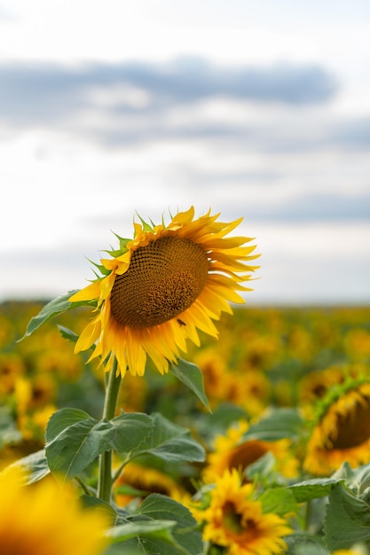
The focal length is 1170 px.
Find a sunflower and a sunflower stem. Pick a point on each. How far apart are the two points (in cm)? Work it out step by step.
Sunflower: at (163, 290), depth ≈ 143.4 cm
Sunflower stem: at (108, 416), depth ≈ 136.9 cm
Offset in the image plane ≈ 15.9 cm
Depth offset = 143.4 - 136.9 = 6.5 cm
Straight-line distance = √(offset in the image plane² + depth offset²) = √(15.9² + 6.5²) = 17.2 cm
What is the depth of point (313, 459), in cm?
183.2
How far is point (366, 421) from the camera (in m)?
1.785
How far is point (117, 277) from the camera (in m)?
1.410
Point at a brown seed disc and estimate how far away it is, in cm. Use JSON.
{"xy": [159, 282], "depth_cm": 142.8}
